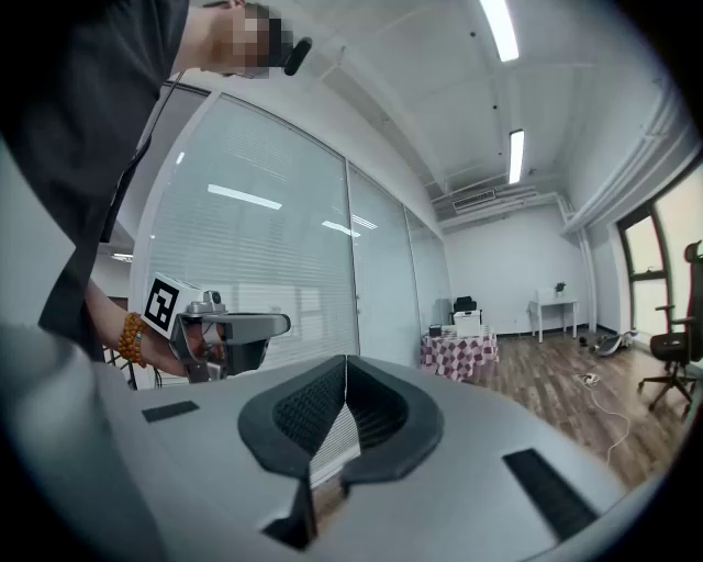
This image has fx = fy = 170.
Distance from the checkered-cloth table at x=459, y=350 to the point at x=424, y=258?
~56.9 in
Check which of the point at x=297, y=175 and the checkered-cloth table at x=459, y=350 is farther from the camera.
The checkered-cloth table at x=459, y=350
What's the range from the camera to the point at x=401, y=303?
~63.6 in
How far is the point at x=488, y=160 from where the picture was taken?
~85.8 in
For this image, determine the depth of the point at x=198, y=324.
~6.1 in
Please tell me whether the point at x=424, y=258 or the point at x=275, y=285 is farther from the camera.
The point at x=424, y=258
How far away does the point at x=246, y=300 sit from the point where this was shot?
~25.9 in
